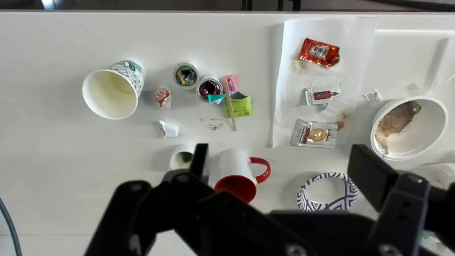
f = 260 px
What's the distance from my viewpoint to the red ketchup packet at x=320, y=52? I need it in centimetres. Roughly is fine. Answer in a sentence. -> From the lens, the red ketchup packet at x=320, y=52 is about 51 cm away.
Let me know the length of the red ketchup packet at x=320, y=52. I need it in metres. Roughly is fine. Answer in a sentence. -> In real life, the red ketchup packet at x=320, y=52 is about 0.08 m long.
